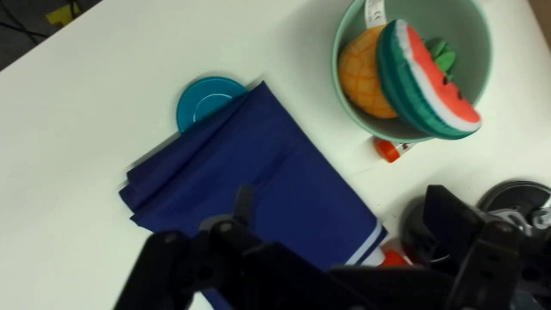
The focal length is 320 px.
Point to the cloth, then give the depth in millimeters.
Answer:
[276, 172], 394 millimeters

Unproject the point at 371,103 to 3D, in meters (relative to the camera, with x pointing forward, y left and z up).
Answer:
(0.337, -0.100, 0.056)

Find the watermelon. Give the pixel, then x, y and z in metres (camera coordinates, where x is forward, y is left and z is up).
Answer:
[426, 86], at (0.277, -0.131, 0.061)

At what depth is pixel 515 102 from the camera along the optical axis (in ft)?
1.39

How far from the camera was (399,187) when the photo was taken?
1.422 ft

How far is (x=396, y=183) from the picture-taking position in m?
0.43

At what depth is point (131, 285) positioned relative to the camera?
0.09 m

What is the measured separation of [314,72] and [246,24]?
0.10 m

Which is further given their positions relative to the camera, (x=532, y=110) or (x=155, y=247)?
(x=532, y=110)

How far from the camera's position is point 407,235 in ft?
1.43

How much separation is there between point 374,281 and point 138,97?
14.45 inches

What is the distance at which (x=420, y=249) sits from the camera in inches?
16.76

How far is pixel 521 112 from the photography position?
0.43 m

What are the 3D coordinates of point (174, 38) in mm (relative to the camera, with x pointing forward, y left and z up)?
(373, 121, 139)

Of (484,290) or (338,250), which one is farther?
(338,250)

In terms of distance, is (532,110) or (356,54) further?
(532,110)

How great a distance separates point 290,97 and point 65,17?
3.232 ft

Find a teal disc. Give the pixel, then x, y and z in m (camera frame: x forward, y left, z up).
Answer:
(206, 101), at (0.383, 0.086, 0.066)

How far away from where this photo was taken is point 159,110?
38.7 cm

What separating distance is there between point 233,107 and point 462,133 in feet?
0.79
